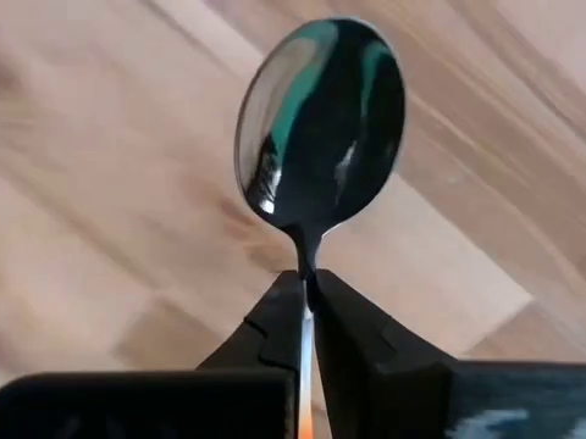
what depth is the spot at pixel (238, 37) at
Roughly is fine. 0.13 m
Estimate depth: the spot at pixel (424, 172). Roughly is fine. 0.14 m
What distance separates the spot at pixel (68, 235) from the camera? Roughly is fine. 0.15 m
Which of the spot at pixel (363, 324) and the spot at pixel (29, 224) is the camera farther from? The spot at pixel (29, 224)
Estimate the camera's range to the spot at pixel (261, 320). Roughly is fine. 0.07 m
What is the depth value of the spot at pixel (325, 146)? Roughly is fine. 0.10 m
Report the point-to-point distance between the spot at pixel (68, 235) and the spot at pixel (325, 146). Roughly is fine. 0.11 m
